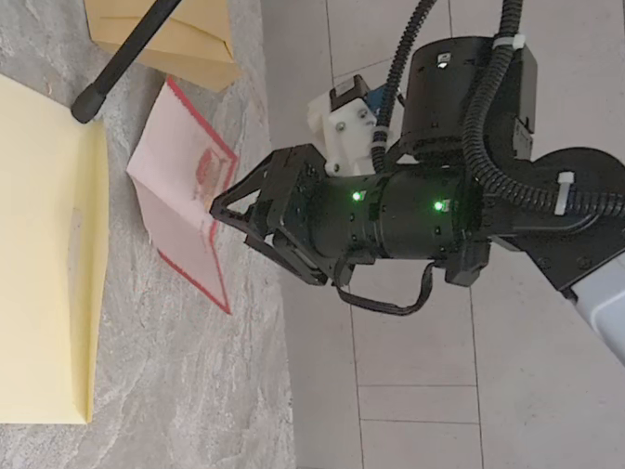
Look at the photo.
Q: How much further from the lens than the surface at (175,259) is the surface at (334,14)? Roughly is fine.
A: 241mm.
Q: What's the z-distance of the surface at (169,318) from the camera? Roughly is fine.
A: 530mm.
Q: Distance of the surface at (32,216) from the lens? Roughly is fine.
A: 399mm.
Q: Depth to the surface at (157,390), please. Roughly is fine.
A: 502mm.
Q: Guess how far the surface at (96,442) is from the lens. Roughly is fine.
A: 428mm.
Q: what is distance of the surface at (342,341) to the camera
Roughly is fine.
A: 779mm.
